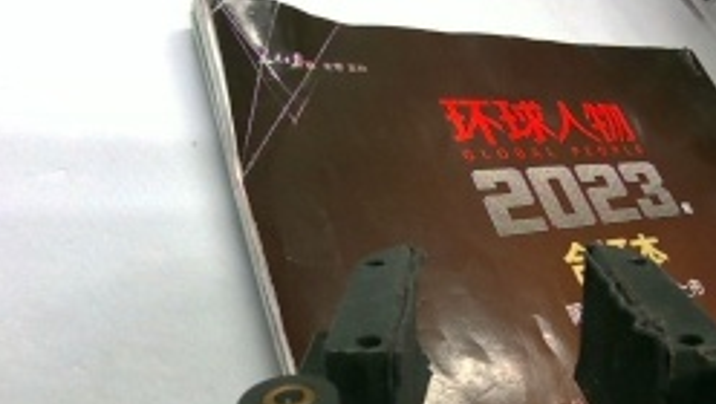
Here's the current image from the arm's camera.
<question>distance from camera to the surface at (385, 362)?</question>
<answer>It's about 7.2 cm away.</answer>
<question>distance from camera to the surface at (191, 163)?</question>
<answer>It's about 16.1 cm away.</answer>
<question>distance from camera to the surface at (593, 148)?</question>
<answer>It's about 20.6 cm away.</answer>
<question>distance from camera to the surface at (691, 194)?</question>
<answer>It's about 20.9 cm away.</answer>
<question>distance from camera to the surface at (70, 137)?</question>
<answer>It's about 15.5 cm away.</answer>
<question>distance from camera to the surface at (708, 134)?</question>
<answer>It's about 23.7 cm away.</answer>
